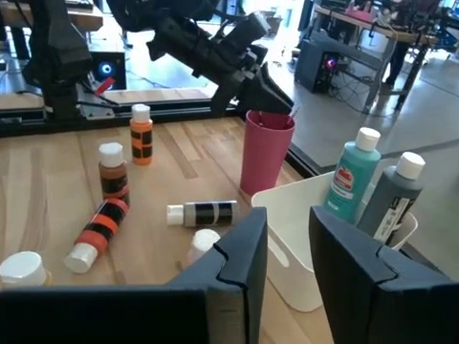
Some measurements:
**Question:** To reach the white cap seen at (21, 268), how far do I go left or right, up or down, forward or back? I need it in cm. Roughly is fine. Return JSON. Positive means right and up and forward.
**Answer:** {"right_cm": -20, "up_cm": -10, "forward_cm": 10}

**Question:** From the jaws, how far left or right is the teal white-capped bottle seen at (360, 157)? I need it in cm. Roughly is fine. Return JSON. Positive means right.
**Answer:** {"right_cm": 11}

**Question:** how much further forward from the fingertips to the teal white-capped bottle seen at (360, 157)
I need it in cm. Roughly is fine. Return JSON.
**Answer:** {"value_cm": 29}

